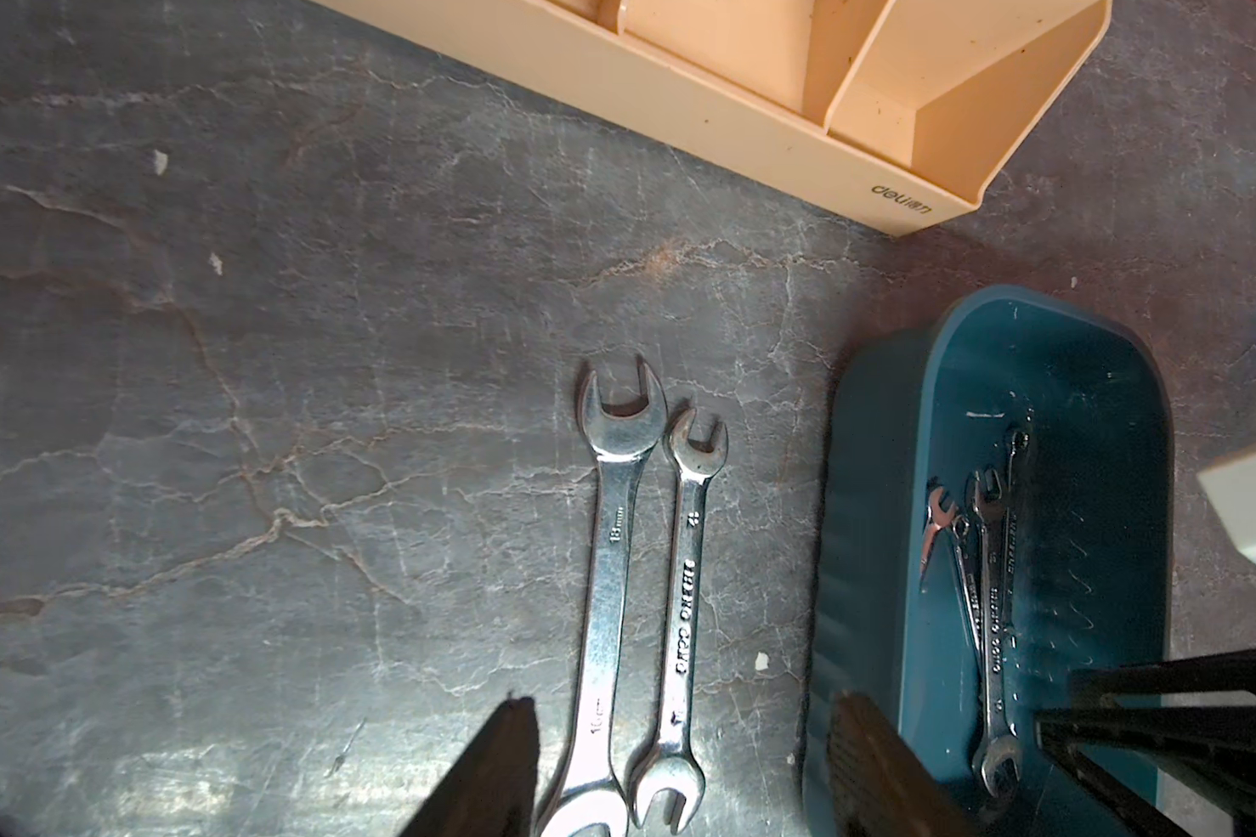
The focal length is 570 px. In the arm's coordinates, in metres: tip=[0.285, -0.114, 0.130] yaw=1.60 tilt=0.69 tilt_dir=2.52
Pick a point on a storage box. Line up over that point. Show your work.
Storage box: pixel (845, 44)
Where the gripper would land: (533, 571)
Error right in the image ≈ 0.096 m
Error up in the image ≈ 0.173 m
Image right, in the arm's axes = (cos(yaw), sin(yaw)) = (cos(1.60), sin(1.60)) = (-0.029, 1.000)
Image up, in the arm's axes = (-sin(yaw), cos(yaw)) = (-1.000, -0.029)
Move = error right × image right + error up × image up = 0.096 × (-0.029, 1.000) + 0.173 × (-1.000, -0.029) = (-0.176, 0.091) m
Goal = tip + move = (0.285, -0.114) + (-0.176, 0.091) = (0.109, -0.023) m
Distance to move = √((-0.176)² + 0.091²) = 0.198 m
Lined up before the move (within 0.02 m)? 0.198 ≥ 0.02, so no
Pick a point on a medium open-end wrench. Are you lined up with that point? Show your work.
Medium open-end wrench: pixel (664, 770)
Where the gripper would land: (533, 571)
Error right in the image ≈ 0.050 m
Error up in the image ≈ -0.075 m
Image right, in the arm's axes = (cos(yaw), sin(yaw)) = (cos(1.60), sin(1.60)) = (-0.029, 1.000)
Image up, in the arm's axes = (-sin(yaw), cos(yaw)) = (-1.000, -0.029)
Move = error right × image right + error up × image up = 0.050 × (-0.029, 1.000) + (-0.075) × (-1.000, -0.029) = (0.074, 0.052) m
Goal = tip + move = (0.285, -0.114) + (0.074, 0.052) = (0.359, -0.062) m
Distance to move = √(0.074² + 0.052²) = 0.090 m
Lined up (within 0.02 m)? 0.090 ≥ 0.02, so no
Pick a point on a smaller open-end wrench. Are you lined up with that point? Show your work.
Smaller open-end wrench: pixel (998, 759)
Where the gripper would land: (533, 571)
Error right in the image ≈ 0.231 m
Error up in the image ≈ -0.110 m
Image right, in the arm's axes = (cos(yaw), sin(yaw)) = (cos(1.60), sin(1.60)) = (-0.029, 1.000)
Image up, in the arm's axes = (-sin(yaw), cos(yaw)) = (-1.000, -0.029)
Move = error right × image right + error up × image up = 0.231 × (-0.029, 1.000) + (-0.110) × (-1.000, -0.029) = (0.103, 0.234) m
Goal = tip + move = (0.285, -0.114) + (0.103, 0.234) = (0.388, 0.120) m
Distance to move = √(0.103² + 0.234²) = 0.256 m
Lined up (within 0.02 m)? 0.256 ≥ 0.02, so no
